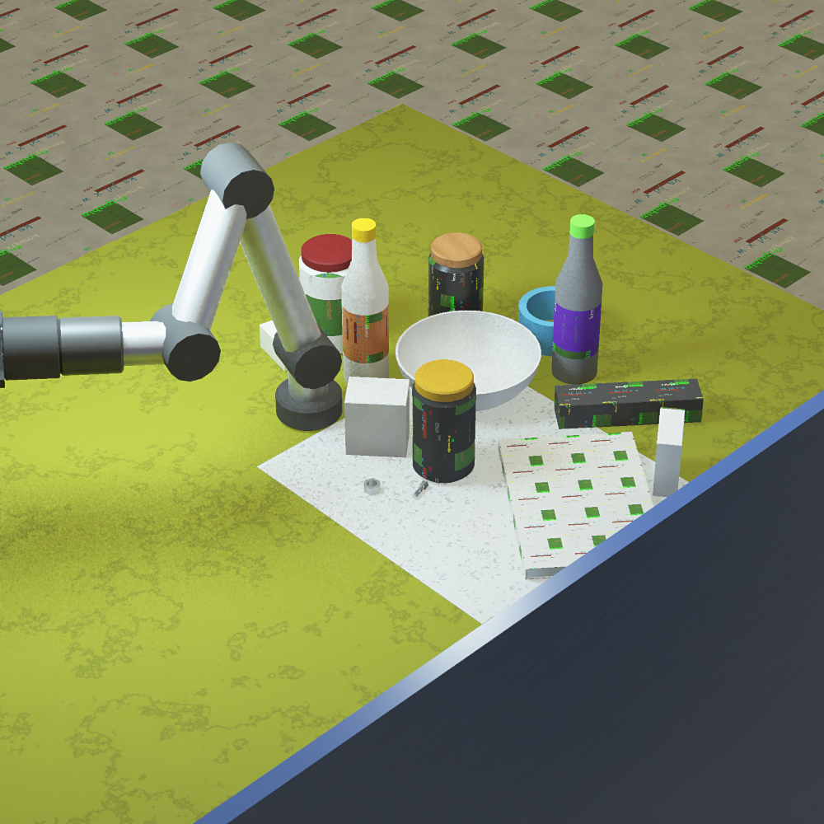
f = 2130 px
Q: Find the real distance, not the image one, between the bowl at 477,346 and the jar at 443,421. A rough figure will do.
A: 0.3 meters
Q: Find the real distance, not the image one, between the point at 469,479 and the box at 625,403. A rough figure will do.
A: 0.2 meters
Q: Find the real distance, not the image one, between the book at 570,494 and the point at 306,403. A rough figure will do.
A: 0.4 meters
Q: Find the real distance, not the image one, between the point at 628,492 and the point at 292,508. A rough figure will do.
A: 0.4 meters
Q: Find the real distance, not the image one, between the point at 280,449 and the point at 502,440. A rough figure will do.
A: 0.3 meters
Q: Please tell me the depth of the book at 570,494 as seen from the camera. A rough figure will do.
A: 2.6 meters
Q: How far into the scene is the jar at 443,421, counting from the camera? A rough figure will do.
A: 2.5 meters
